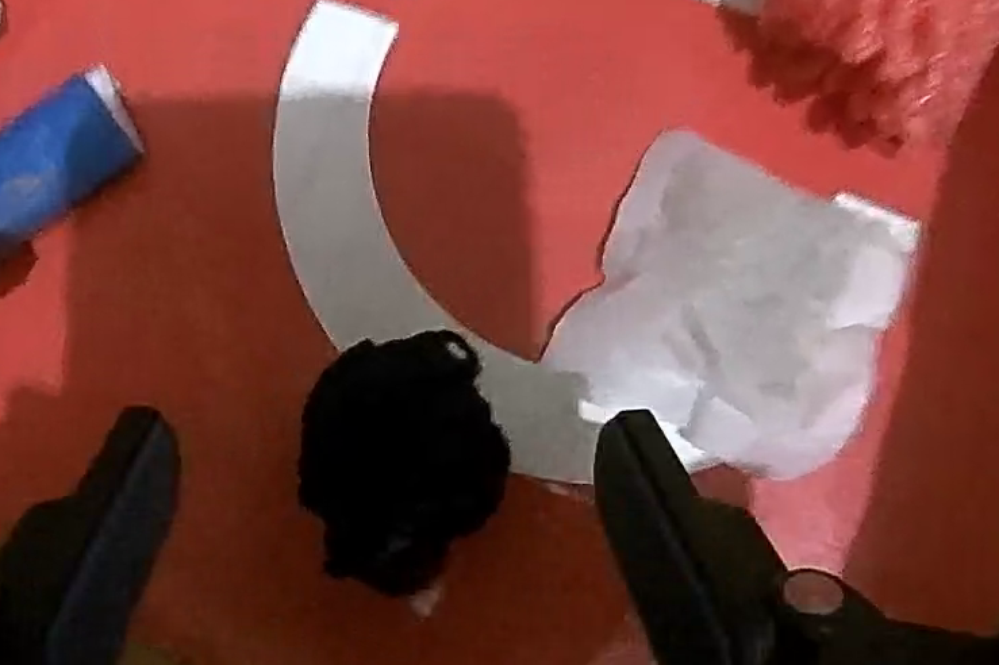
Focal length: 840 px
To sit at the horizontal centre of the frame, the red fuzzy toy should move left.
Vertical direction of the black pompom from the red fuzzy toy in the frame: down
To reach the red fuzzy toy, the black pompom would have to move horizontally in the image, toward the right.
